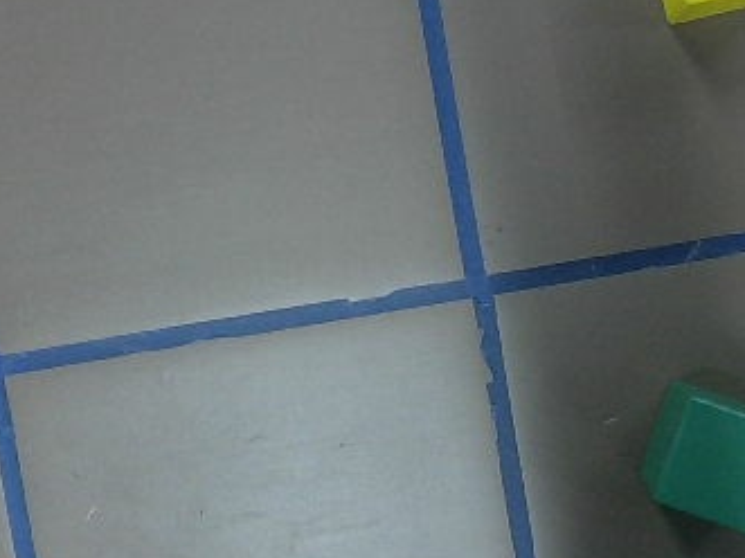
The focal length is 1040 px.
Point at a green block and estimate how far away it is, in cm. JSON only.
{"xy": [719, 455], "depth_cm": 44.8}
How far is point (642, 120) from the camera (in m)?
0.494
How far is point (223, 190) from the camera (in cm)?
49.8
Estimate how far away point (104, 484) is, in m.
0.506
